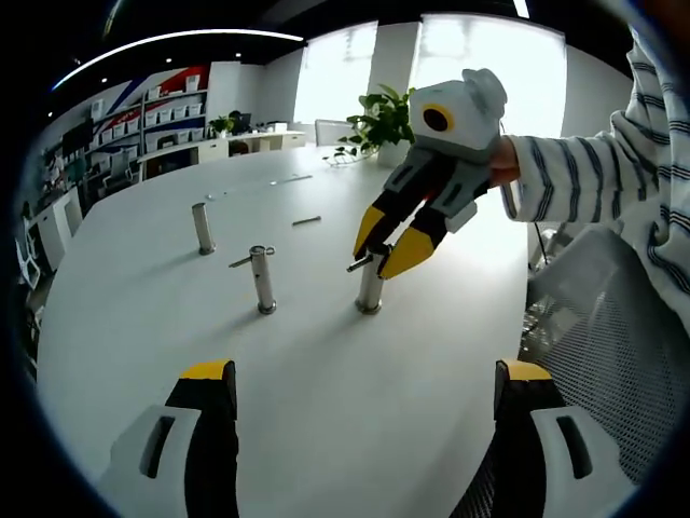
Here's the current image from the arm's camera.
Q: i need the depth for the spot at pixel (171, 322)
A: 15.7 cm
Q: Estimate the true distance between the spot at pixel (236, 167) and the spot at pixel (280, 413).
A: 79.6 cm
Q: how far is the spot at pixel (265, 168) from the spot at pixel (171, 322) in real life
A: 63.8 cm
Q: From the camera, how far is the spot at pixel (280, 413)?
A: 12.2 cm
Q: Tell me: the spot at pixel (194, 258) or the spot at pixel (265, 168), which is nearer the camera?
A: The spot at pixel (194, 258)
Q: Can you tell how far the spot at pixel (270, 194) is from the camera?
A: 44.8 cm
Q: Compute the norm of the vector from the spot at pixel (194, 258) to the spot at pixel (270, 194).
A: 25.3 cm
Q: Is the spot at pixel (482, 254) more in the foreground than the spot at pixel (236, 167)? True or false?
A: True
